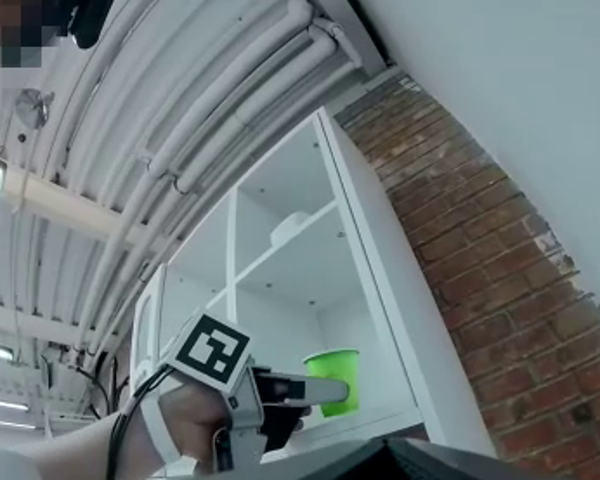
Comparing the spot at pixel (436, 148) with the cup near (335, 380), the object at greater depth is the spot at pixel (436, 148).
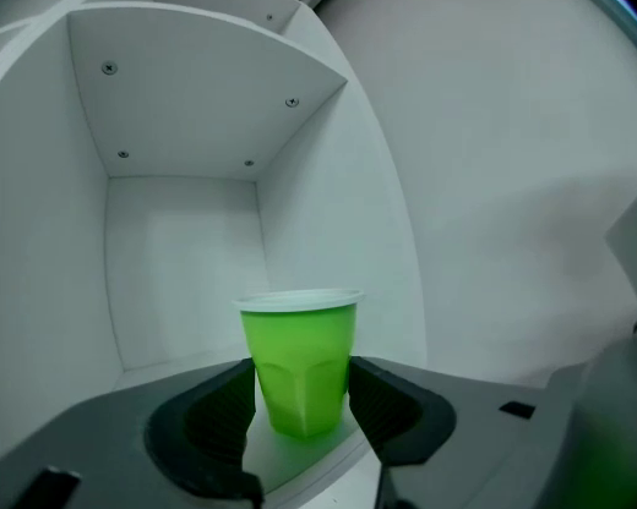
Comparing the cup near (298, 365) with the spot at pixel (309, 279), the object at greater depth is the spot at pixel (309, 279).
